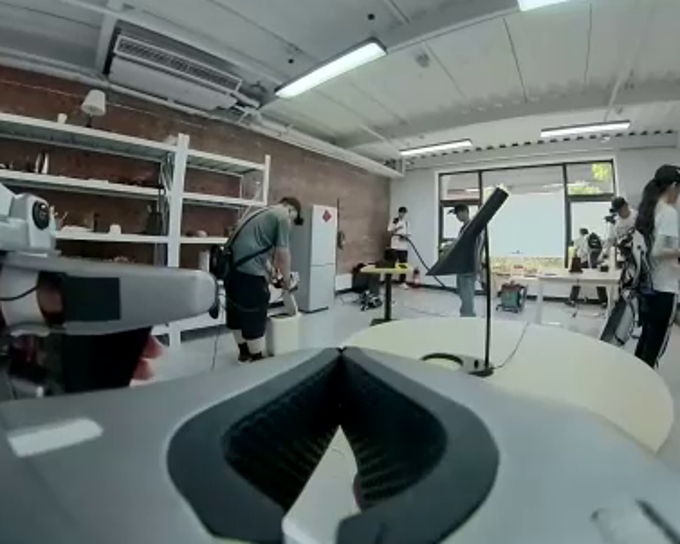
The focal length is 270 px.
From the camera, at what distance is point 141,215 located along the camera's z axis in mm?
2405

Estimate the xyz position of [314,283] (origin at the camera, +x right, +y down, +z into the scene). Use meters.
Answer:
(-0.326, 0.156, 3.554)

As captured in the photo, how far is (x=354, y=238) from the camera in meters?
4.889

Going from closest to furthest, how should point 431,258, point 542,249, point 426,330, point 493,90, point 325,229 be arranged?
point 426,330
point 493,90
point 325,229
point 542,249
point 431,258

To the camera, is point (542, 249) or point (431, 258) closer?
point (542, 249)

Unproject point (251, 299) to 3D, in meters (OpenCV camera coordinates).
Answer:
(-0.642, 0.215, 1.963)

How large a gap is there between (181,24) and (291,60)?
105.9 cm

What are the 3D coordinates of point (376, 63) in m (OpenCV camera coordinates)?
(0.353, -1.991, 2.123)

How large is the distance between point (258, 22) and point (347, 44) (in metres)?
0.780

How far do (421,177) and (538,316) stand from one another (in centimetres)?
370.9

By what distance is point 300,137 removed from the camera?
3339mm

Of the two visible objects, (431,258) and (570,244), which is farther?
(431,258)

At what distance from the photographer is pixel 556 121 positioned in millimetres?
2786

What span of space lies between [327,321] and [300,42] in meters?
2.978

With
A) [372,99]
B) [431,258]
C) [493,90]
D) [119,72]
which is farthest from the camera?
[431,258]

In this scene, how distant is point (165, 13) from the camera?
130.1 cm

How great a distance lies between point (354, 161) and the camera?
4.371m

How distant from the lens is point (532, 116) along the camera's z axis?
2450mm

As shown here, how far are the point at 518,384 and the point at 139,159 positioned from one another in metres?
3.285

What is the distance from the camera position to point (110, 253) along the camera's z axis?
2.231 meters

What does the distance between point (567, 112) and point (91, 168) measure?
5.084m

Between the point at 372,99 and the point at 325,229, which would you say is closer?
the point at 372,99

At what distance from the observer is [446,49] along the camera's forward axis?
70.96 inches
